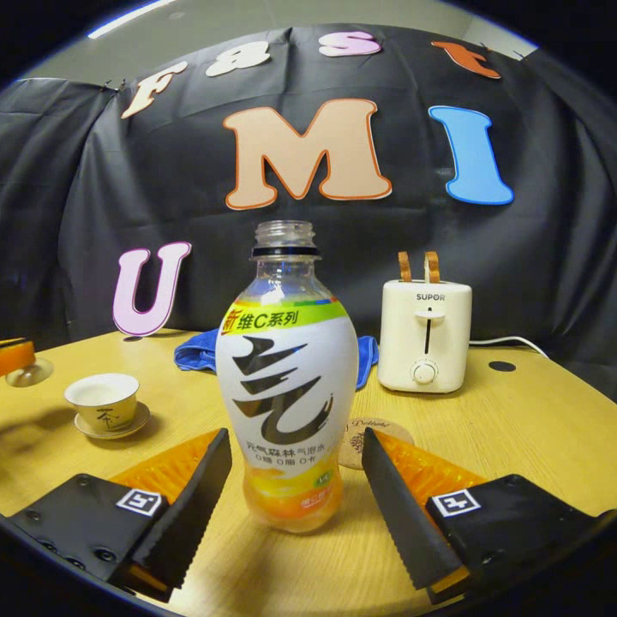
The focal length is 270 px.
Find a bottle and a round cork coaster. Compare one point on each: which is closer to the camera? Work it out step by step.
Bottle: at (285, 344), depth ~ 10.2 cm
Round cork coaster: at (350, 457), depth ~ 23.7 cm
Comparison: 10.2 < 23.7
Closer: bottle
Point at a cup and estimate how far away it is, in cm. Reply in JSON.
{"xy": [98, 395], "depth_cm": 26.0}
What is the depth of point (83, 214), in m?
0.792
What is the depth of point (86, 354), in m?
0.555
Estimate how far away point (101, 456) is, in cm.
19.6
